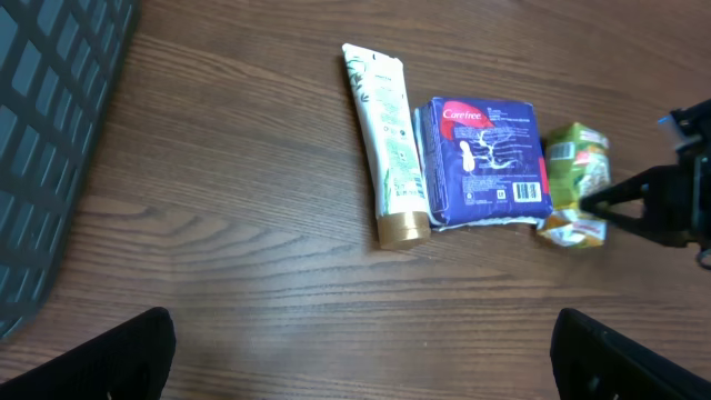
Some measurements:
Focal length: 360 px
The lateral correction needed for the crinkled blue packet @ (482, 161) is to the right.
The separation between the fingertips and the green packet @ (576, 148) measures 38.3 cm.
In the wrist view, the vertical jog that puts the tool tip in line with the tube @ (376, 77) is 2.4 cm up.
Counting only the direction the gripper points, the tube @ (376, 77) is ahead of the jaw tips by 31.1 cm.
